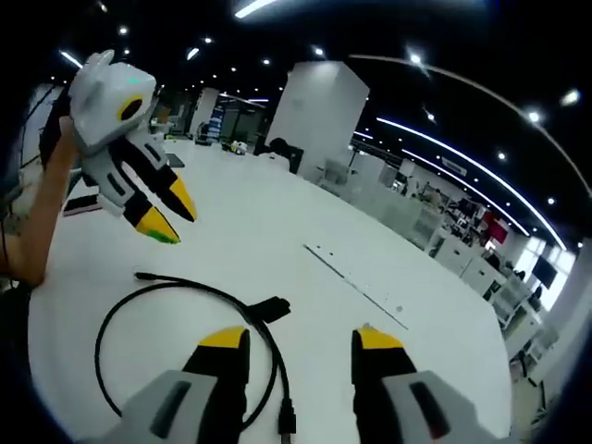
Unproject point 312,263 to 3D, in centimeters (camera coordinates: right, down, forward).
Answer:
(2.7, 5.8, 39.4)

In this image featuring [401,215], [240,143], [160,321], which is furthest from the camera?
[240,143]

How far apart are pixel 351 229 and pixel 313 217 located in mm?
141

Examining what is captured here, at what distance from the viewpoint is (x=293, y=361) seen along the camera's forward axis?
19.3 centimetres

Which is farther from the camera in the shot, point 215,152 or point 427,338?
point 215,152

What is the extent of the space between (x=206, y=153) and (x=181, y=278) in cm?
108.6

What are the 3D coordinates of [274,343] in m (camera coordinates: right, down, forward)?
(-0.028, 0.127, 0.201)

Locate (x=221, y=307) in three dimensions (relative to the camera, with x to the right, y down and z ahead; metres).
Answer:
(-0.100, 0.094, 0.226)

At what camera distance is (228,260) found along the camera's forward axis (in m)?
0.311

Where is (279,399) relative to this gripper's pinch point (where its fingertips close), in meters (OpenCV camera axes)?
(-0.031, 0.112, 0.018)

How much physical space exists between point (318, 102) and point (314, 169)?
3.692 ft

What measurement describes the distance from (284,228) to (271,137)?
3.159 meters

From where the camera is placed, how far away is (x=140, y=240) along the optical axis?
10.07 inches

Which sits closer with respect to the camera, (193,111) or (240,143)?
(240,143)

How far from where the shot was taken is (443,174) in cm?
453.9

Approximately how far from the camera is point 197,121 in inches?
174.45

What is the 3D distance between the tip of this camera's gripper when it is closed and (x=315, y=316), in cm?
15.7

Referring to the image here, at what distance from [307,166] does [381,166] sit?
3.807 ft

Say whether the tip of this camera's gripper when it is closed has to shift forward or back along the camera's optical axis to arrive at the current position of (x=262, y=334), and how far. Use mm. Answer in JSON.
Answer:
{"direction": "forward", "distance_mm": 87}

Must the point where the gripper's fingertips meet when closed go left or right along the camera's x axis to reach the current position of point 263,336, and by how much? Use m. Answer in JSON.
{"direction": "left", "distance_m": 0.055}

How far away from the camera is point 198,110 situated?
4245mm

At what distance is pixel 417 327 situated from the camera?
1.002 feet

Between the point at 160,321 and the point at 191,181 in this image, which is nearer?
the point at 160,321

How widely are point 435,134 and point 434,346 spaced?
206.29 inches

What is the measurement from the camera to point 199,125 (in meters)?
4.523

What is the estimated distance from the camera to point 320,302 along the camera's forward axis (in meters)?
0.302

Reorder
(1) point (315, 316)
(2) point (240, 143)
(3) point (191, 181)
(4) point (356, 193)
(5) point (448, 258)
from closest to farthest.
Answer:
(1) point (315, 316), (3) point (191, 181), (4) point (356, 193), (2) point (240, 143), (5) point (448, 258)
